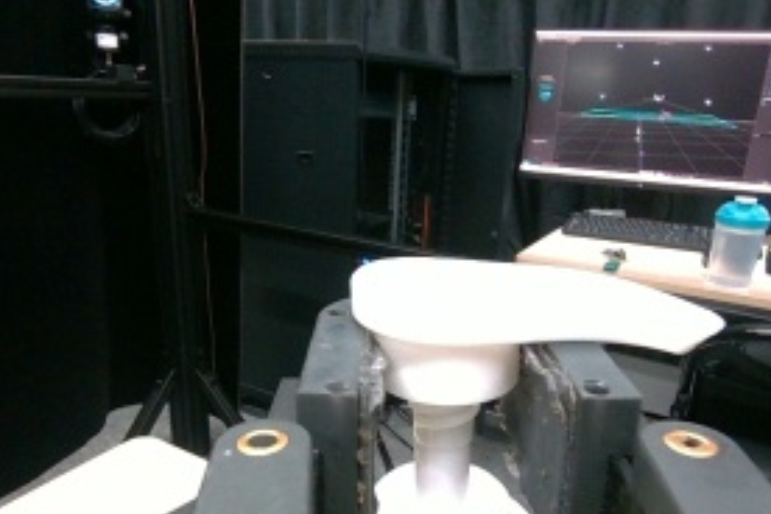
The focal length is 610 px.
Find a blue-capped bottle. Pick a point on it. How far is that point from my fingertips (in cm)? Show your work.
Where the fingertips would meet: pixel (438, 345), depth ≈ 11.2 cm
Blue-capped bottle: pixel (738, 247), depth ≈ 109.2 cm
Forward = object depth - fingertip depth = 109.2 - 11.2 = 98.0 cm
Right of the fingertips ≈ 62.2 cm
Down from the fingertips ≈ -11.9 cm
Distance = √(forward² + right² + down²) = √(98.0² + 62.2² + (-11.9)²) = 116.7 cm
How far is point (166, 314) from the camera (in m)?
1.625
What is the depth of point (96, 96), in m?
1.333
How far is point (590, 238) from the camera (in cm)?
143.4
